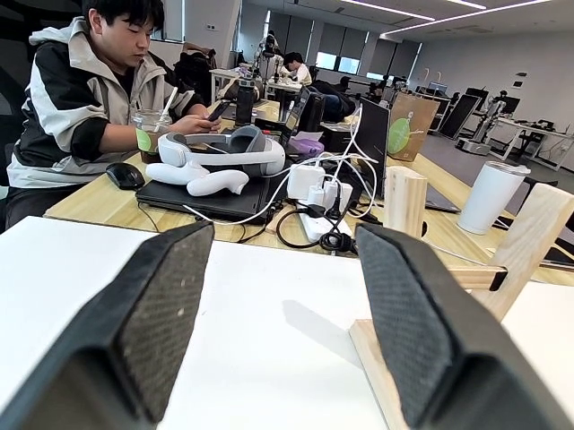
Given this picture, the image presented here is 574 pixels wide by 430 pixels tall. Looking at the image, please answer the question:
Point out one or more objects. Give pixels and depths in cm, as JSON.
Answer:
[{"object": "plastic cup", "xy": [152, 130], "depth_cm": 69.3}, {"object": "black mouse", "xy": [126, 174], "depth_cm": 60.9}]

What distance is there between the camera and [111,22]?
769 millimetres

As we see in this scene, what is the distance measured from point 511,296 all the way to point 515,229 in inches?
2.38

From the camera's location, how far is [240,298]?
38.1 cm

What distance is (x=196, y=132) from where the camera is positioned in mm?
886

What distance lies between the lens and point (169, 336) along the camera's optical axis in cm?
6.9

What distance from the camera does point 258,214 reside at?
551 millimetres

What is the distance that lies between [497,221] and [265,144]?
0.685m

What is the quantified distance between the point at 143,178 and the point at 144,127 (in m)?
0.156

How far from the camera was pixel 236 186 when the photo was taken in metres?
0.587

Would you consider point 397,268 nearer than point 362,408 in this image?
Yes

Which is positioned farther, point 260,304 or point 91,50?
point 91,50

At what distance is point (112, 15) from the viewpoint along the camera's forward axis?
758 millimetres

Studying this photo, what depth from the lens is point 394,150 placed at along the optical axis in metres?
1.272

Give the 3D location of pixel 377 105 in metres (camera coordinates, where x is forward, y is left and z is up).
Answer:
(0.779, -0.264, 0.333)

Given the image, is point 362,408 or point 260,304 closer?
point 362,408

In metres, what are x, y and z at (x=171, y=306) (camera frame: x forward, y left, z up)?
(0.070, 0.029, -0.022)

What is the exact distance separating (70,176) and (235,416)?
911mm
